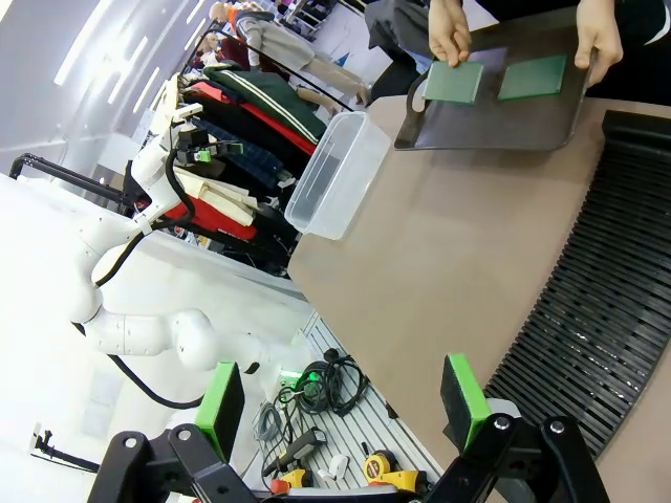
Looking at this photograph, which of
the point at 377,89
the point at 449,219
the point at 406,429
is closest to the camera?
the point at 449,219

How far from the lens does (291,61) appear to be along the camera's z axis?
2945 millimetres

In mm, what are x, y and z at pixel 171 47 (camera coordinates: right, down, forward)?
(-2864, -3712, 5441)

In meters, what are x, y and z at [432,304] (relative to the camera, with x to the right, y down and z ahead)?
(0.160, 0.072, 0.609)

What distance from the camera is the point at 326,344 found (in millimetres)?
1055

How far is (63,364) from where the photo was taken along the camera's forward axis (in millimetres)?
1740

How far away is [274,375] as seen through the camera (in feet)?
3.387

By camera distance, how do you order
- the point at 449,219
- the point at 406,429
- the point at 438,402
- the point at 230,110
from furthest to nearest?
the point at 230,110, the point at 406,429, the point at 449,219, the point at 438,402

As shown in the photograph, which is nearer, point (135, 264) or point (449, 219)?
point (449, 219)

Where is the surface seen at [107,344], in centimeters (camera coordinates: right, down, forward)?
(-57.2, 21.0, 81.4)

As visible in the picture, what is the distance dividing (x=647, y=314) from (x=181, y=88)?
6.997ft

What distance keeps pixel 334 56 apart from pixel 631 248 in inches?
194.42

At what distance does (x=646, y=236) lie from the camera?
32.6 cm

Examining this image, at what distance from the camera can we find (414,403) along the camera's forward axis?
0.554 meters

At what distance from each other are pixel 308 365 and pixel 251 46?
2.735 meters

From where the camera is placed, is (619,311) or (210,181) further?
(210,181)

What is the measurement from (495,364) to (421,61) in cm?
160.5

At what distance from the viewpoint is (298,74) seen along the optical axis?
117.30 inches

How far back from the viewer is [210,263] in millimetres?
2141

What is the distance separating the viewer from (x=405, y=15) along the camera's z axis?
1.729 metres

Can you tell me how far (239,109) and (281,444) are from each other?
61.52 inches

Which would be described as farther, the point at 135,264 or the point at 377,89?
the point at 377,89

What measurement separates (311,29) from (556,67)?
7278mm
